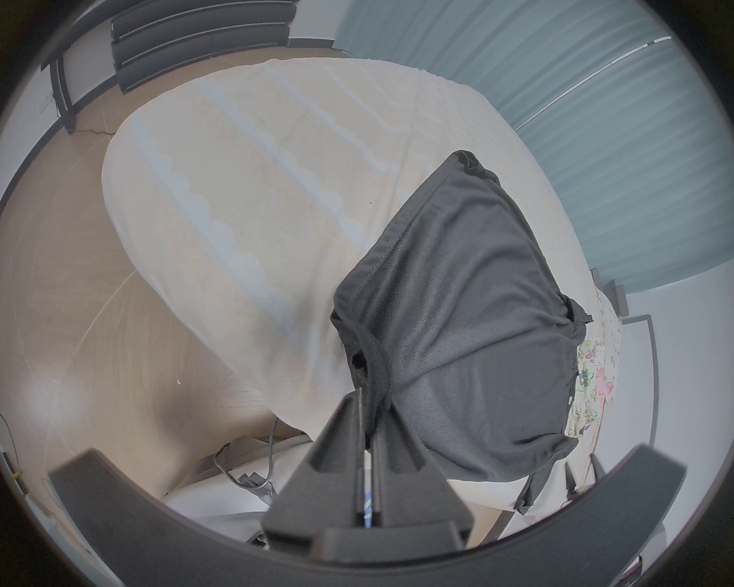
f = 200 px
* **distance the spot at column 300, row 333 to the spot at column 273, row 317 (meters):** 0.018
* **distance the spot at column 276, row 456 to the spot at column 327, row 374 (meters):** 0.291
* **more remote of the spot at column 276, row 456 and the spot at column 211, row 164:** spot at column 276, row 456
* **the spot at column 362, row 169 z distance from camera (meters):** 0.161
* **further back: the spot at column 300, row 333 or the spot at column 495, row 211:** spot at column 495, row 211
* **distance from camera to the spot at column 273, row 317 (meters):** 0.111
* **lens-to-spot at column 327, row 374 distance (meters):** 0.118
